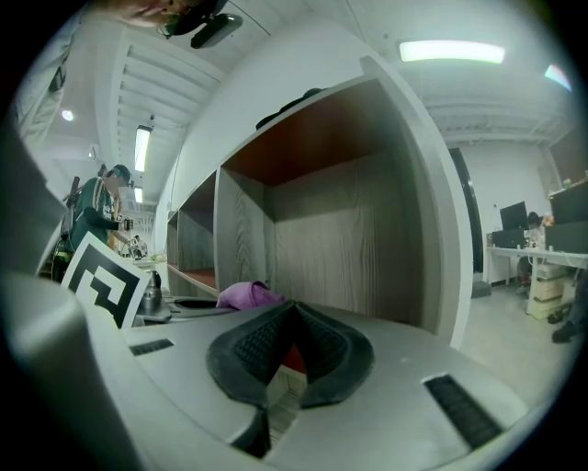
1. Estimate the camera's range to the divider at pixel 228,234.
21.3 centimetres.
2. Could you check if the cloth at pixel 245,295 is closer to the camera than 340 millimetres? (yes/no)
Yes.
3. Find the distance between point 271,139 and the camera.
16.1 centimetres.
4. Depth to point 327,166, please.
23.5 centimetres.
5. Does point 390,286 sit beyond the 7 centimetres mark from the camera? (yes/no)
Yes.
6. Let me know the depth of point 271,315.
8.2 centimetres.
